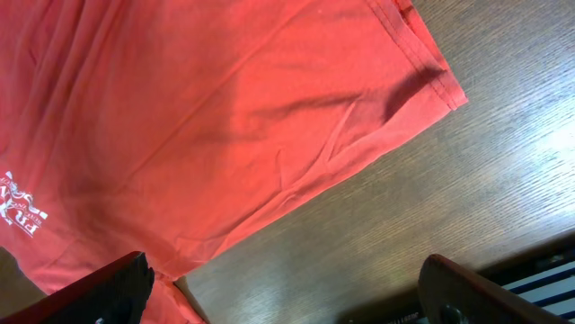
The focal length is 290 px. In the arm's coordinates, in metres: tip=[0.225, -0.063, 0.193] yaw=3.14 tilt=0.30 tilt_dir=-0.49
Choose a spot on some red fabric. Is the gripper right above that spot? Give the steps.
Red fabric: pixel (194, 111)
Where the gripper would land: (341, 140)
Offset right in the picture ≈ -0.157 m
Offset up in the picture ≈ 0.022 m
Picture right, in the arm's axes = (cos(yaw), sin(yaw)) = (cos(3.14), sin(3.14)) = (-1.000, 0.002)
Picture up, in the arm's axes = (-sin(yaw), cos(yaw)) = (-0.002, -1.000)
Move = offset right * picture right + offset up * picture up = -0.157 * (-1.000, 0.002) + 0.022 * (-0.002, -1.000) = (0.157, -0.022) m
Target = tip + move = (0.225, -0.063) + (0.157, -0.022) = (0.382, -0.085) m
Distance to move = sqrt(0.157^2 + (-0.022)^2) = 0.159 m
Lined up (within 0.02 m)? 0.159 >= 0.02, so no
